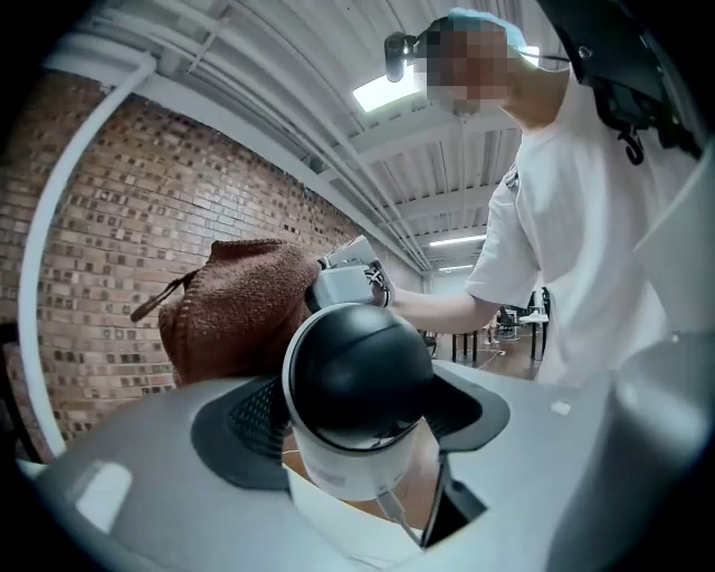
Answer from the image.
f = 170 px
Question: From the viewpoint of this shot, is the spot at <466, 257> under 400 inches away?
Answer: Yes.

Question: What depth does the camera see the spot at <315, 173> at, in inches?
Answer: 65.8 inches.

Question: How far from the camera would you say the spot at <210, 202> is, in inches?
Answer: 31.8 inches.

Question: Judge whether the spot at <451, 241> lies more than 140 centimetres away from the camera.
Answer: Yes.

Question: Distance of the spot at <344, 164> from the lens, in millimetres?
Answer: 1522 millimetres.

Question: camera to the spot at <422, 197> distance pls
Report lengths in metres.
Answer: 2.642 metres.

